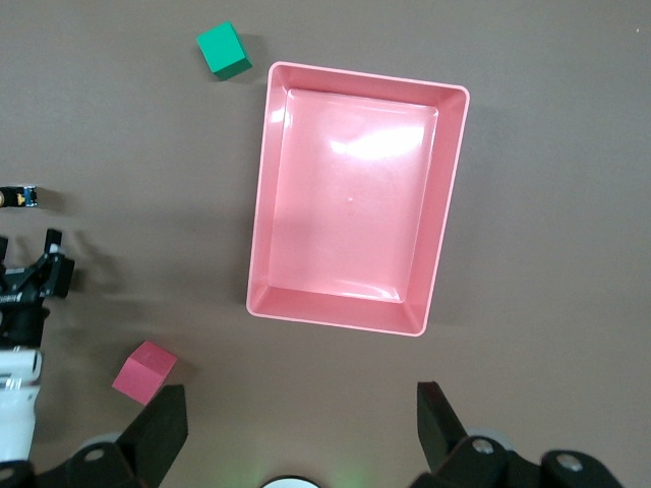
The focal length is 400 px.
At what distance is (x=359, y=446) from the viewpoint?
679 mm

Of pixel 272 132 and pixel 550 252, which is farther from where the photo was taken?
pixel 550 252

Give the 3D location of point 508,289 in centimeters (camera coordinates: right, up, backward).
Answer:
(28.4, -6.9, -61.7)

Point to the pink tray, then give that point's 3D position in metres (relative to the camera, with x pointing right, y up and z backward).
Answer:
(356, 203), at (0.043, 0.063, -0.594)

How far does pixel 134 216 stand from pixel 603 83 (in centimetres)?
71.6

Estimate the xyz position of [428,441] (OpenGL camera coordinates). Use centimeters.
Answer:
(3.4, -6.6, -13.1)

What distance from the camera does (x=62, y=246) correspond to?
0.617 metres

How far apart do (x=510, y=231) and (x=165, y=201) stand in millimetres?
528

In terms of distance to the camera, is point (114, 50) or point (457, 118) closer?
point (457, 118)

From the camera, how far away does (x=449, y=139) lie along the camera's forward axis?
514 millimetres

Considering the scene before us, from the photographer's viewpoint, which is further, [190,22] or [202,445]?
[202,445]

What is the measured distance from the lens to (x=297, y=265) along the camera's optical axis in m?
0.616

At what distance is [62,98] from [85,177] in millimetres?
117

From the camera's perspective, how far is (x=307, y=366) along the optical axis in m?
0.650

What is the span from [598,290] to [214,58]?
66.3cm

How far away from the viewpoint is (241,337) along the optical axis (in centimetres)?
64.2

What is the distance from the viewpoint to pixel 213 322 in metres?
0.638

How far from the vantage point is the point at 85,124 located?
579 mm
